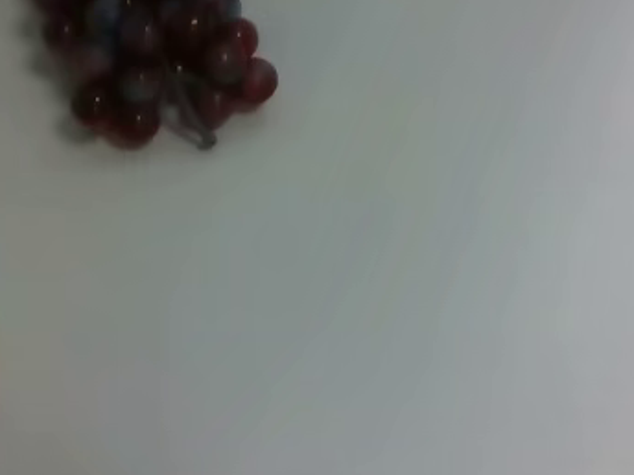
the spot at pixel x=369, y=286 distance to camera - 0.413 m
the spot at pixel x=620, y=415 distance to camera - 0.386 m
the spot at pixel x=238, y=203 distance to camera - 0.433 m
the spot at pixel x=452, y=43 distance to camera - 0.473 m
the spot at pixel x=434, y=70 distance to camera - 0.465 m
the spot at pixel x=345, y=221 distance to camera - 0.428 m
